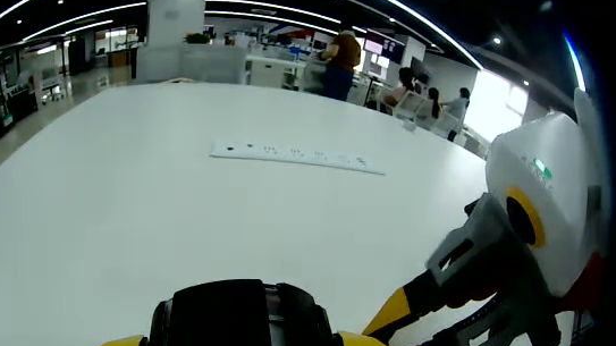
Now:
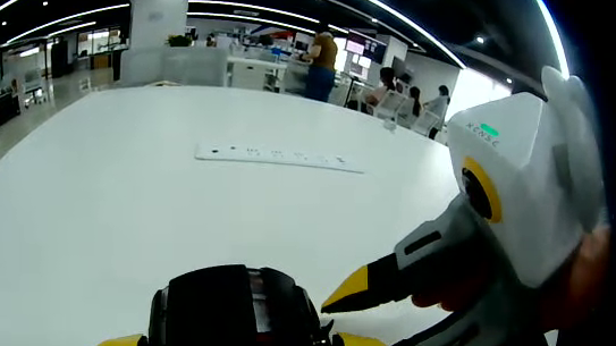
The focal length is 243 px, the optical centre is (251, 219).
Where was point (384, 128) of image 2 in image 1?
[404, 129]
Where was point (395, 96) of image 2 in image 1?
[414, 97]
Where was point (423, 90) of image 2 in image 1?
[442, 91]
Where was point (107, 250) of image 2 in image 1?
[113, 250]
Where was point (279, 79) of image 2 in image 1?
[298, 78]
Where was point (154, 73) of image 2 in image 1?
[171, 70]
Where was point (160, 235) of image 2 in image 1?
[170, 236]
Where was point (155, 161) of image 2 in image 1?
[169, 158]
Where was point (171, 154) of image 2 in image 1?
[186, 152]
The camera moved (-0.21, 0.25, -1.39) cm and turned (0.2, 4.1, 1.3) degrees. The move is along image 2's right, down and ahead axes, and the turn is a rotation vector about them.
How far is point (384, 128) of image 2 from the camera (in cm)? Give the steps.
Same point in image 1: (404, 129)
Lens distortion: too large to triangulate
Depth ≈ 78.9 cm
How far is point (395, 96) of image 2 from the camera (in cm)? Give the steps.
Same point in image 1: (414, 97)
Lens distortion: too large to triangulate
Depth ≈ 246.9 cm
